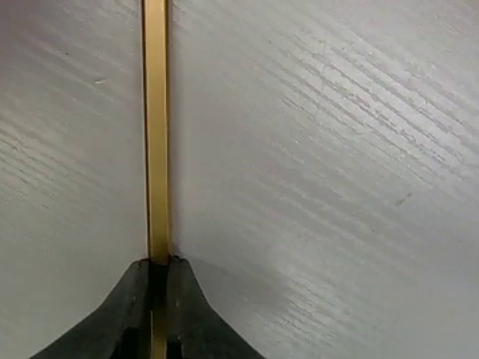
Prompt: How far does the arm still need to advance before the fingertips are even with the thin yellow stick @ (157, 78)? Reply in plain English.
Response: 1.1 inches from the fingertips.

